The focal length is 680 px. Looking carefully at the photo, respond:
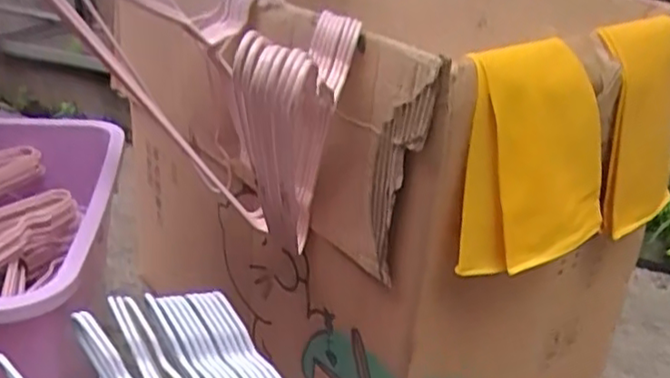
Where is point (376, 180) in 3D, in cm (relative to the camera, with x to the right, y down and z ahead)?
(4.5, -0.9, 73.0)

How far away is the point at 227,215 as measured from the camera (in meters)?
1.114

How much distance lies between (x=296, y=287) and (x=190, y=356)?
0.375m

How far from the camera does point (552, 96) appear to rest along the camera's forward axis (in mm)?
742

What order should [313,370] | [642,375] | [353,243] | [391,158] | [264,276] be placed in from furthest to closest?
[642,375], [264,276], [313,370], [353,243], [391,158]

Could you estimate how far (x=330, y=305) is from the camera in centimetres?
89.6

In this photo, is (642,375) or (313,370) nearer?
(313,370)

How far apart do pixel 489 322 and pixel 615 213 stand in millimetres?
235

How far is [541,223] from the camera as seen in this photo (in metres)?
0.756

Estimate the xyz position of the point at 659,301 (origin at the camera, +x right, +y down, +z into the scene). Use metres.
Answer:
(0.757, 0.261, 1.575)

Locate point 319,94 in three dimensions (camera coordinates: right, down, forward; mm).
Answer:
(-16, -97, 700)

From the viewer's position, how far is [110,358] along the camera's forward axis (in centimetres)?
57.5

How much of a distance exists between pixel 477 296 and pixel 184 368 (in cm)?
33.3

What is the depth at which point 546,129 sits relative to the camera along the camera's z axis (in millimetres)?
739

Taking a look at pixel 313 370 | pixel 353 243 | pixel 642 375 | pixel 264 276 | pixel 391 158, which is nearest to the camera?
pixel 391 158

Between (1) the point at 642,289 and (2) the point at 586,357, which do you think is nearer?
(2) the point at 586,357

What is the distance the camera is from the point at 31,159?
121.3 cm

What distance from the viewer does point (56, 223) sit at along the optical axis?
995 mm

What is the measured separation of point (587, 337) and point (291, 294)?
498 mm

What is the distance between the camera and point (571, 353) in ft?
3.585

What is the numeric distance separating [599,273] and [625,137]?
242mm

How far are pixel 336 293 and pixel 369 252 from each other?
0.112 meters

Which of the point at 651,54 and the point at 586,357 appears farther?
the point at 586,357
